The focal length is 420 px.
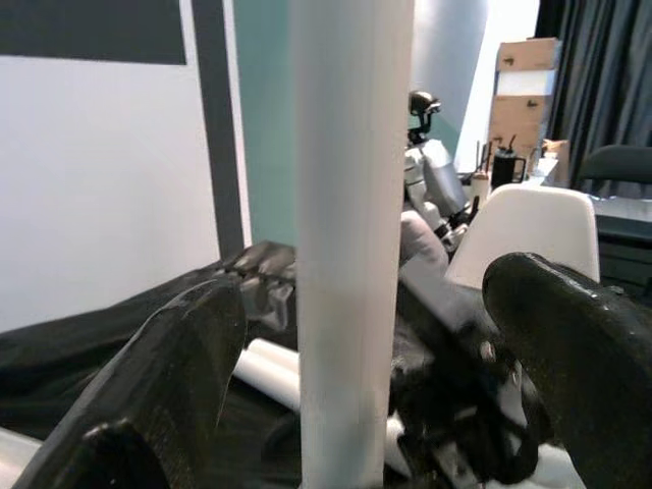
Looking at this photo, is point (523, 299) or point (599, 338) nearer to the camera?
point (599, 338)

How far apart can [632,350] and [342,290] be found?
5.6cm

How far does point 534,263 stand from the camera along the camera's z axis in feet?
0.294

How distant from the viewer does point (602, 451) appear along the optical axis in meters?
0.068

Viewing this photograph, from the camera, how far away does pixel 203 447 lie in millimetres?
70

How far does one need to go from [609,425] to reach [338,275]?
5.7cm

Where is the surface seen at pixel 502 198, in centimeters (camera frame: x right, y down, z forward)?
(37.3, -10.1, 89.1)

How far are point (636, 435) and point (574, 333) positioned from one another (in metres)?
0.017

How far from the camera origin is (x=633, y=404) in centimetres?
6.1

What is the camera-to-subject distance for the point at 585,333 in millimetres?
70

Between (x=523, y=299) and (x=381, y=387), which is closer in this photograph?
(x=523, y=299)

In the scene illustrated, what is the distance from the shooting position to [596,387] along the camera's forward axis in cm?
6.8

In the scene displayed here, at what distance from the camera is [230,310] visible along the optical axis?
0.089 metres

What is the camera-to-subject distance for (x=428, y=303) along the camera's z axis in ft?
0.485

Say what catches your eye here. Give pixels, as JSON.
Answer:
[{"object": "leg", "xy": [352, 256]}]

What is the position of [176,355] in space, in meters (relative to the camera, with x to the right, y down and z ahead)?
(-0.025, 0.018, 0.067)
